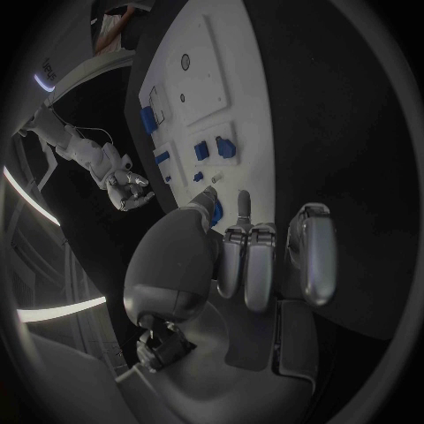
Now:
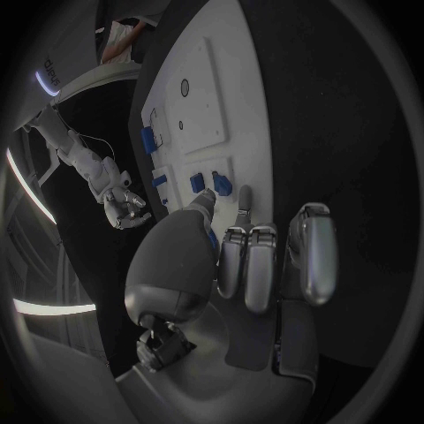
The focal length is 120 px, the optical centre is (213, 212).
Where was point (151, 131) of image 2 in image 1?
[151, 110]
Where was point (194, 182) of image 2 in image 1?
[199, 149]
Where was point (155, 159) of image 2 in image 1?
[155, 138]
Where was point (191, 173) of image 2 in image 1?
[194, 143]
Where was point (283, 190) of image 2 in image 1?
[285, 148]
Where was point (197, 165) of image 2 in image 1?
[200, 134]
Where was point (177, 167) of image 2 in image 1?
[179, 141]
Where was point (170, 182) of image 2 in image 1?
[173, 157]
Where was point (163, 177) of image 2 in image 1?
[166, 153]
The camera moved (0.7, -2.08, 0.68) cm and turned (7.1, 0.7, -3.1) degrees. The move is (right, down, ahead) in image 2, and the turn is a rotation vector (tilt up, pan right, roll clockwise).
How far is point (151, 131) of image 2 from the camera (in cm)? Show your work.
Match in image 1: (151, 110)
Lens distortion: too large to triangulate
Estimated depth ≈ 26.5 cm
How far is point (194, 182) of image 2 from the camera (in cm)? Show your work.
Match in image 1: (199, 149)
Lens distortion: too large to triangulate
Estimated depth ≈ 18.0 cm
